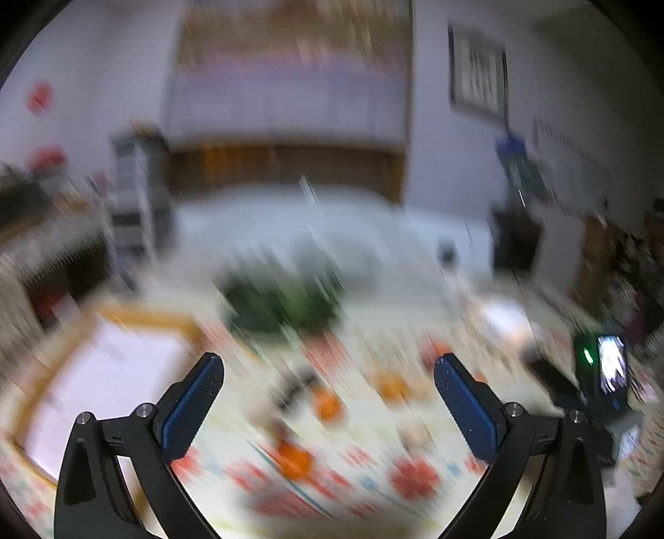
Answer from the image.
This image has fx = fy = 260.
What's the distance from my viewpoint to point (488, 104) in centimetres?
The depth of point (488, 104) is 114.8 cm.
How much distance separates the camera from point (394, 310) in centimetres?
Looking through the camera, point (394, 310) is about 49.7 cm away.
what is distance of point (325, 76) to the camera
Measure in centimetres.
The camera sees point (325, 76) at a depth of 111.0 cm.
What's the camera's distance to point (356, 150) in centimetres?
The photo places point (356, 150) at a depth of 139.5 cm.
